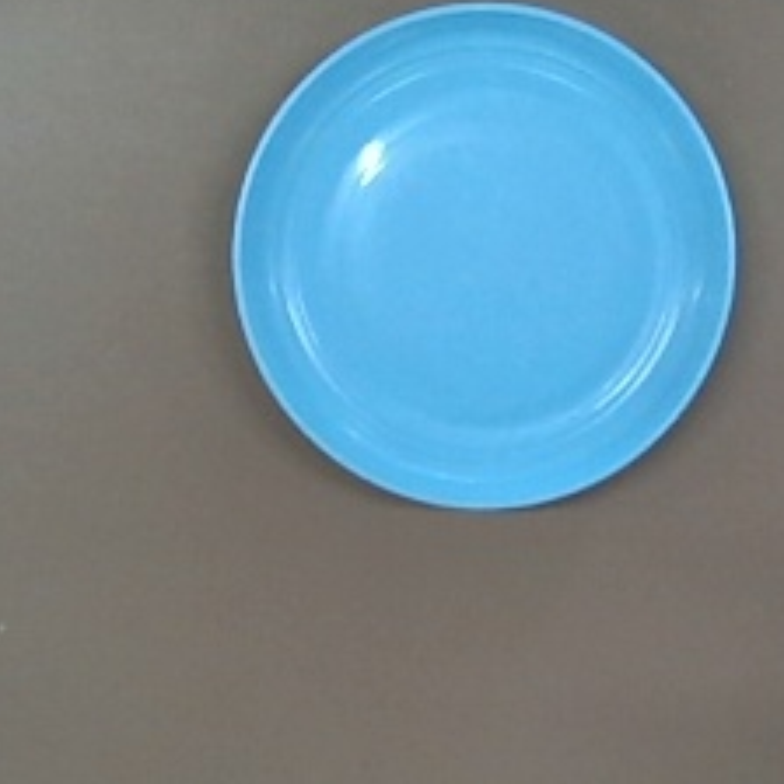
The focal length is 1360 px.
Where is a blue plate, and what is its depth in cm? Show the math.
Pixel: (484, 253)
Opposite edges: (232, 257), (736, 257)
Apparent size = 736 − 232 = 504 px
Actual size ≈ 20.2 cm
Distance from the camera = focal length × actual size / apparent size = 1360 × 20.2 / 504 = 54.5 cm
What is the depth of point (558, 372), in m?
0.56
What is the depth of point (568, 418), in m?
0.56
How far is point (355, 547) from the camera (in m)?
0.58
